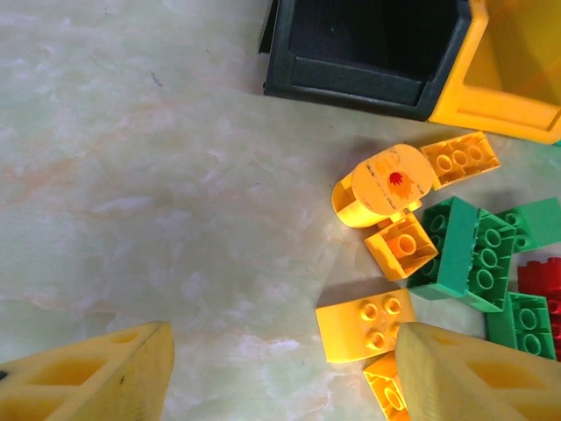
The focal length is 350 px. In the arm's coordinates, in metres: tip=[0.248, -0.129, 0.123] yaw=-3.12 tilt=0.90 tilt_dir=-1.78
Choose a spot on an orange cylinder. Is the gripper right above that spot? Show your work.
Orange cylinder: at (385, 184)
Going straight down, the gripper lands at: (229, 328)
Gap right in the picture ≈ 0.087 m
Gap up in the picture ≈ 0.086 m
Picture right, in the arm's axes = (cos(yaw), sin(yaw)) = (cos(-3.12), sin(-3.12)) = (-1.000, -0.022)
Picture up, in the arm's axes = (-sin(yaw), cos(yaw)) = (0.022, -1.000)
Move = gap right * picture right + gap up * picture up = 0.087 * (-1.000, -0.022) + 0.086 * (0.022, -1.000) = (-0.085, -0.088) m
Target = tip + move = (0.248, -0.129) + (-0.085, -0.088) = (0.163, -0.217) m
Length of the move = sqrt((-0.085)^2 + (-0.088)^2) = 0.122 m
Lined up (within 0.02 m)? 0.122 >= 0.02, so no
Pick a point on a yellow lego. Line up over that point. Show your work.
Yellow lego: at (364, 327)
Going straight down, the gripper lands at: (229, 328)
Gap right in the picture ≈ 0.074 m
Gap up in the picture ≈ 0.002 m
Picture right, in the arm's axes = (cos(yaw), sin(yaw)) = (cos(-3.12), sin(-3.12)) = (-1.000, -0.022)
Picture up, in the arm's axes = (-sin(yaw), cos(yaw)) = (0.022, -1.000)
Move = gap right * picture right + gap up * picture up = 0.074 * (-1.000, -0.022) + 0.002 * (0.022, -1.000) = (-0.074, -0.004) m
Target = tip + move = (0.248, -0.129) + (-0.074, -0.004) = (0.174, -0.133) m
Length of the move = sqrt((-0.074)^2 + (-0.004)^2) = 0.074 m
Lined up before moving (within 0.02 m)? 0.074 >= 0.02, so no
